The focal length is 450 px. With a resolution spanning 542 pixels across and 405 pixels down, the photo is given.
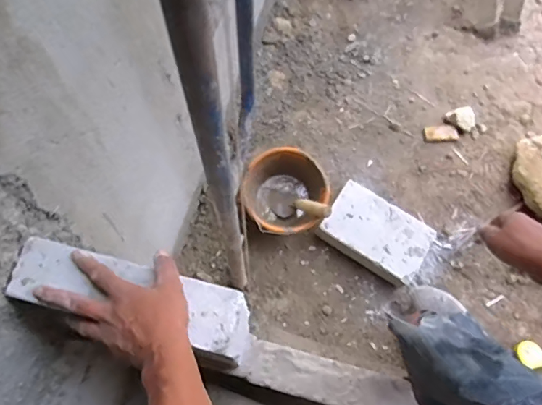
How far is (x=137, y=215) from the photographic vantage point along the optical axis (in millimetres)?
902

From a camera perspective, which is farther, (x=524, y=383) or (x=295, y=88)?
(x=295, y=88)

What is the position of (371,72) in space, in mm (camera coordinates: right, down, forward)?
(368, -477, 1654)

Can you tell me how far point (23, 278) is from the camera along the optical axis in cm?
53.5

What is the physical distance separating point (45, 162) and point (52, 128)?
4.2 cm

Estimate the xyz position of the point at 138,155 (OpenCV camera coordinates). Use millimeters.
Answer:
(-247, -88, 837)

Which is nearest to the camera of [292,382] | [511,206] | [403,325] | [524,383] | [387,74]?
[524,383]

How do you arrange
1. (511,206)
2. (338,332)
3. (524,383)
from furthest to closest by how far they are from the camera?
1. (511,206)
2. (338,332)
3. (524,383)

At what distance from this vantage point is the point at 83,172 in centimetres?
64.0

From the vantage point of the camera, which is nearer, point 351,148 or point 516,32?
point 351,148

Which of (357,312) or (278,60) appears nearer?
(357,312)

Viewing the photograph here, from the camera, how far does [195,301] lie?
20.97 inches

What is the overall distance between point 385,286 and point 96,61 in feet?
3.558

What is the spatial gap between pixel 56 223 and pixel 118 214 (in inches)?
8.52

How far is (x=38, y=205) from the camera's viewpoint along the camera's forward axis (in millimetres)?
552

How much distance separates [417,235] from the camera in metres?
1.369

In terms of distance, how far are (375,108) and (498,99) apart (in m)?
0.463

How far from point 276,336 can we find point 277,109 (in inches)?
30.24

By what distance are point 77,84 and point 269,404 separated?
39.56 inches

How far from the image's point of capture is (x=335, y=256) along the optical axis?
4.668 ft

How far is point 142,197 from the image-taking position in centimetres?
90.8

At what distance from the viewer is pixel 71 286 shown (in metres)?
0.531

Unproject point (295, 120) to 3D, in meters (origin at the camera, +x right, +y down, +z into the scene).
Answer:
(0.087, -0.286, 1.568)
